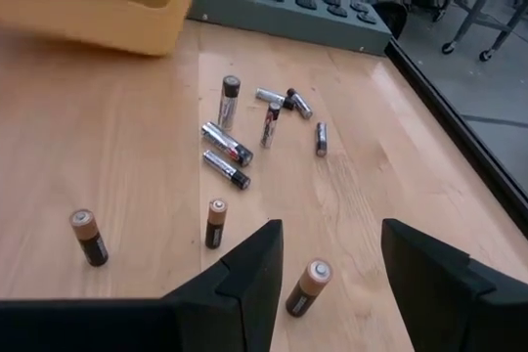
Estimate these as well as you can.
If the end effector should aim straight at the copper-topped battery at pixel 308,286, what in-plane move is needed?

Shift 0.007 m left and 0.057 m down.

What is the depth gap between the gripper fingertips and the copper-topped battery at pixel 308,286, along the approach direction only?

0.040 m in the pointing direction.

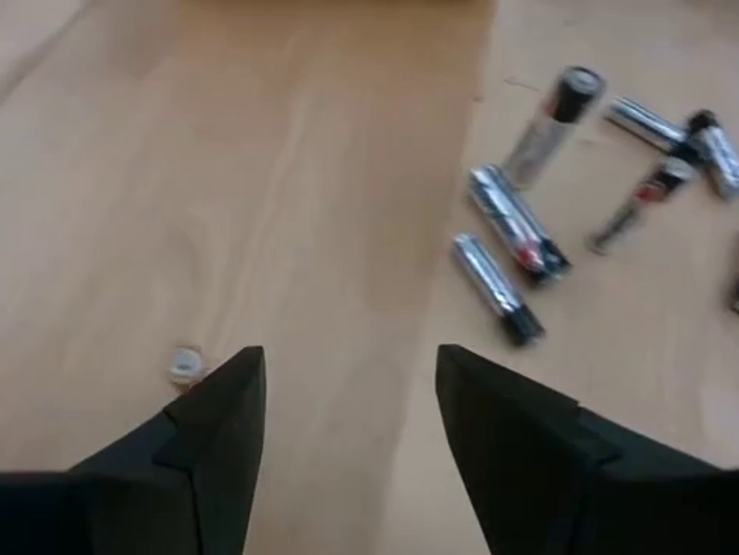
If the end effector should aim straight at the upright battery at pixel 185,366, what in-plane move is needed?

Shift 0.047 m left and 0.024 m down.

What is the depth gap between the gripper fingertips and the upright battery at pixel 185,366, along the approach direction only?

0.041 m in the pointing direction.

